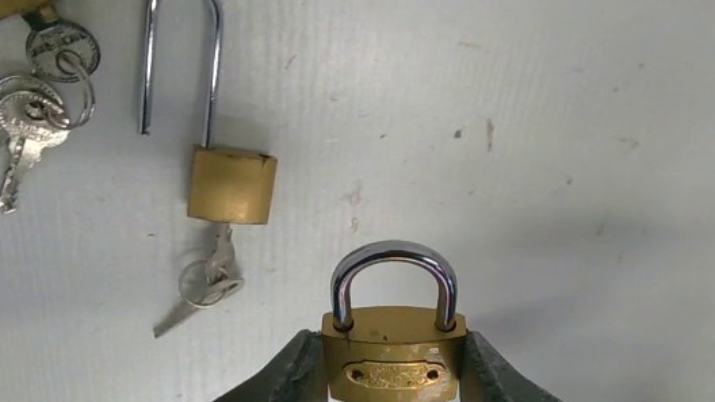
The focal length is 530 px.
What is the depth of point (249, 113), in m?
0.196
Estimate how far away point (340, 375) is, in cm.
13.5
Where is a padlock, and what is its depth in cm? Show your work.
Location: (393, 356)
Edge pixels: (322, 324), (465, 324)
Size in the image = 465 - 322 = 143 px
Physical size ≈ 3.6 cm
Depth = focal length × physical size / size in the image = 530 × 3.6 / 143 = 13.3 cm
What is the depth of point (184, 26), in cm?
17.5
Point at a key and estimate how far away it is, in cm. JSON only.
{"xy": [33, 136], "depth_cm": 17.0}
